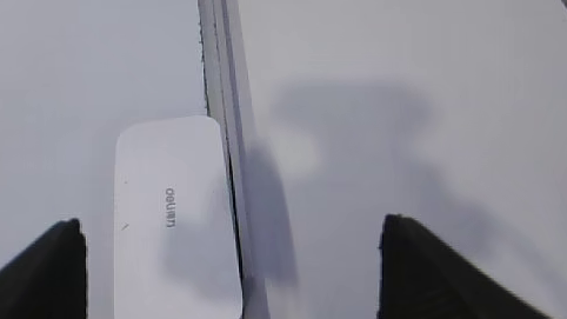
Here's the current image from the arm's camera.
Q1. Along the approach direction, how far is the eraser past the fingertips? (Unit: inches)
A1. About 5.8 inches

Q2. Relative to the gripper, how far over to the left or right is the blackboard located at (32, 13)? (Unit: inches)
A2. Left 5.7 inches

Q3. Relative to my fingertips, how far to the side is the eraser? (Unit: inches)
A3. Left 1.0 inches

